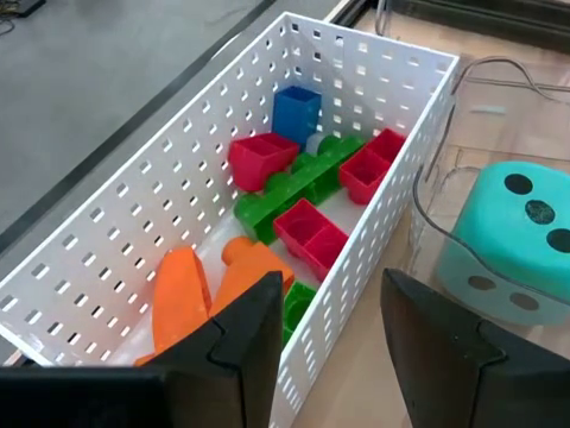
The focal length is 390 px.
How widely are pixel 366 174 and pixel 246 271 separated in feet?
0.432

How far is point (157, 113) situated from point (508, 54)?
5.144ft

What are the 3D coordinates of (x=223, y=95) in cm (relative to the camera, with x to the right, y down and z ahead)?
(-4.4, -8.5, 27.8)

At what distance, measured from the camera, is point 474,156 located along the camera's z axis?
36.2cm

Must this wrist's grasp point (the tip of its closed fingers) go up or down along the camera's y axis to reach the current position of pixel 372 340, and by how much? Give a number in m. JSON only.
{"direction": "down", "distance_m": 0.071}

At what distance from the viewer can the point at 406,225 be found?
324 mm

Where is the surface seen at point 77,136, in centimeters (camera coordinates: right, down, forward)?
(-90.6, -34.1, 171.3)

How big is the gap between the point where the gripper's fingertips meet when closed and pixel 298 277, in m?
0.191

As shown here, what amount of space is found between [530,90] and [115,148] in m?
1.589

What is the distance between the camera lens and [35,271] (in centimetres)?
20.1

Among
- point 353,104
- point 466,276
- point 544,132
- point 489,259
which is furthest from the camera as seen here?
point 544,132

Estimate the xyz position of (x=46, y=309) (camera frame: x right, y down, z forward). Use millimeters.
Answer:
(-132, 53, 216)

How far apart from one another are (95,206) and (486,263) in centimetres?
23.0

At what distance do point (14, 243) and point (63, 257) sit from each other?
58.92 inches

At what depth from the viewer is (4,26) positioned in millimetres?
2285

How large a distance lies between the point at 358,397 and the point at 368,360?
2.6cm

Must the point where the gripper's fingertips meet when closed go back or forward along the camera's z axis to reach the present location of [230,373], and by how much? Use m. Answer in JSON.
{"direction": "back", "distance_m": 0.053}

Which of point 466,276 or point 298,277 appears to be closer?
point 466,276

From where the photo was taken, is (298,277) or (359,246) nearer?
(359,246)

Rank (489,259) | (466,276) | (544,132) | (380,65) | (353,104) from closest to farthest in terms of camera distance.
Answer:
1. (489,259)
2. (466,276)
3. (380,65)
4. (353,104)
5. (544,132)

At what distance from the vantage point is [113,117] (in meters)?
1.761

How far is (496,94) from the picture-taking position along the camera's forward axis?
0.405 metres

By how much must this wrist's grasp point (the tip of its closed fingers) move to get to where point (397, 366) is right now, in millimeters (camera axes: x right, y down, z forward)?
(13, 17, -18)

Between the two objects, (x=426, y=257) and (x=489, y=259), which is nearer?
(x=489, y=259)

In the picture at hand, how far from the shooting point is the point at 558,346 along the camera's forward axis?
10.20 inches

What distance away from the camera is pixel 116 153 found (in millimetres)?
1629

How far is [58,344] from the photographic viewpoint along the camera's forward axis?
23.2 centimetres
